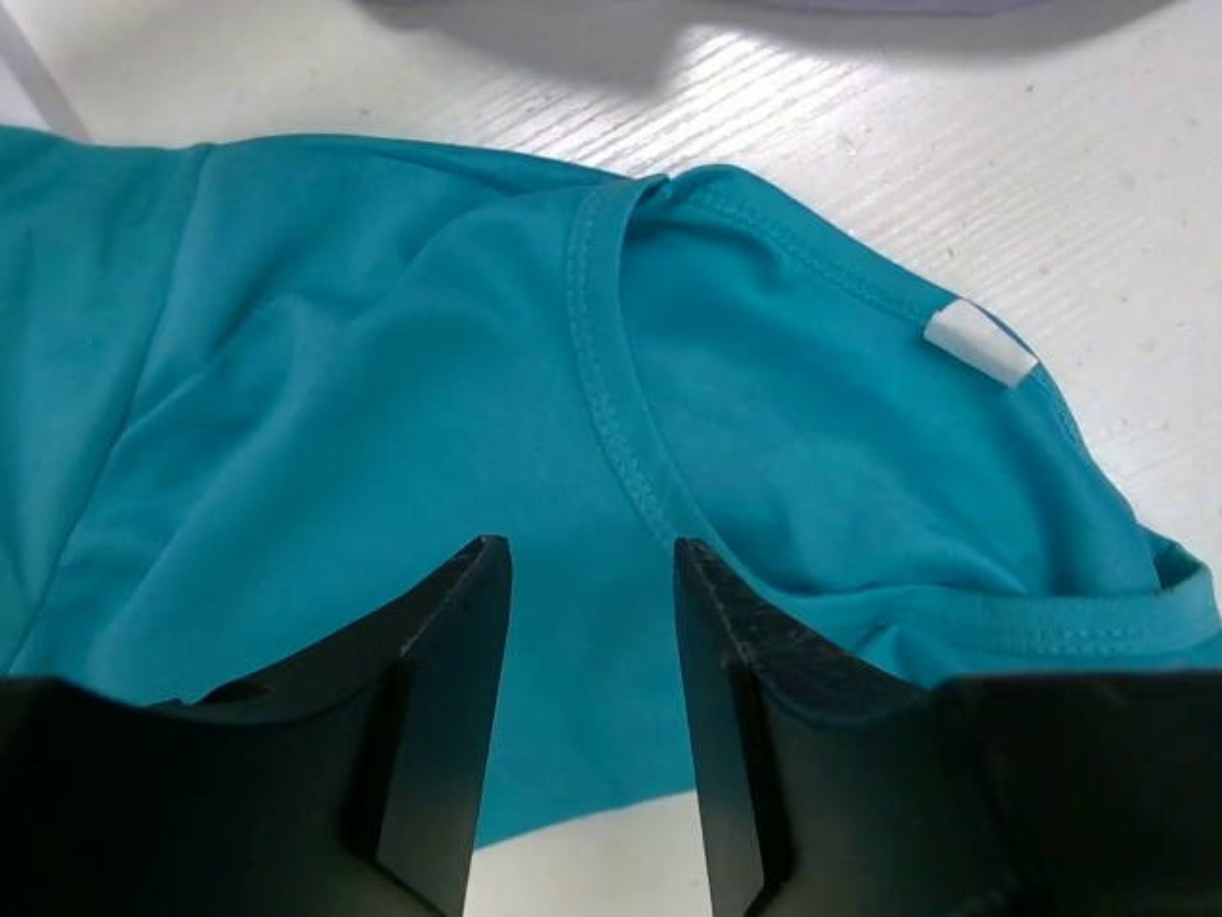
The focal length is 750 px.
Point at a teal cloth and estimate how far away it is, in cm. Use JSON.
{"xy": [302, 363], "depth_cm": 18.2}
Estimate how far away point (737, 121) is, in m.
0.200
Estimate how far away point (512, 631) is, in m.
0.203
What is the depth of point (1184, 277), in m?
0.203
